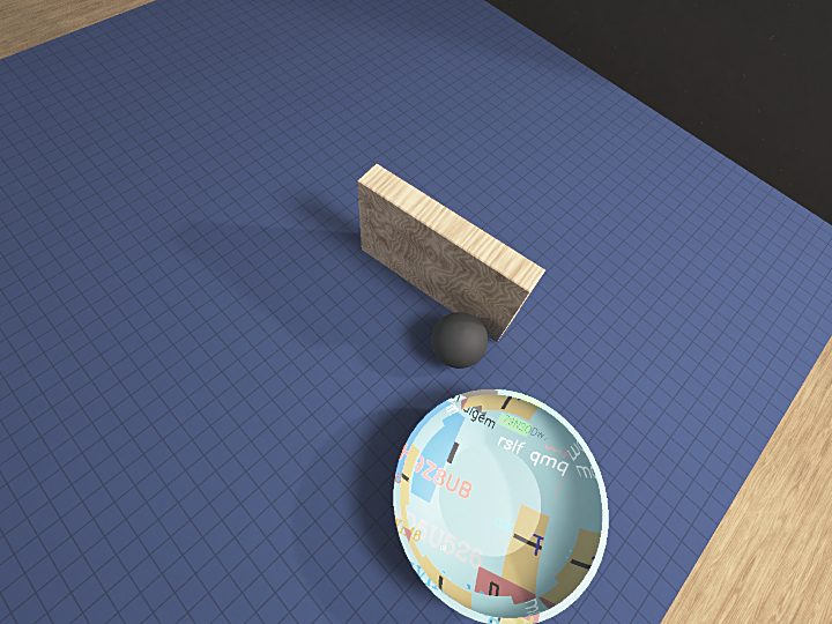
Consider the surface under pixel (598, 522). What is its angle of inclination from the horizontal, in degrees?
roughly 74 degrees
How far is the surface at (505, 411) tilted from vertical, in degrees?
roughly 41 degrees
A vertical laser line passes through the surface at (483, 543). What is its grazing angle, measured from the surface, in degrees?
roughly 90 degrees
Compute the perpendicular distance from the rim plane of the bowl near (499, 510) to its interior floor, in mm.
roughly 29 millimeters
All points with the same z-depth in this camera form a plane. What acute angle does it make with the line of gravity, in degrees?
roughly 64 degrees
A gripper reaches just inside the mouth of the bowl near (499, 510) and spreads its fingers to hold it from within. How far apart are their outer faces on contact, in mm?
roughly 118 millimeters
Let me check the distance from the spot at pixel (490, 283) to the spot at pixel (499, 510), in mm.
roughly 143 millimeters
